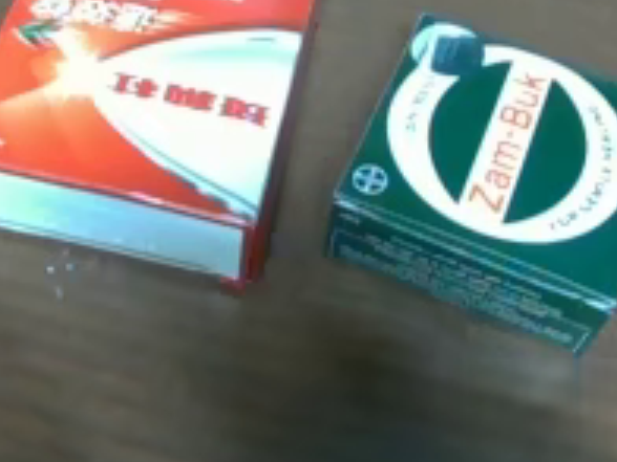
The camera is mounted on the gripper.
What's the distance from my viewpoint to point (4, 303)? Measure in cm.

22.9 centimeters

what depth is point (39, 413) at
Measure in cm.

21.7 centimeters

Find the distance between point (45, 337) and the camera. Measure in cm.

22.6 centimeters

How far into the scene is point (486, 158), counting from the camera? Measure in cm.

23.2 centimeters

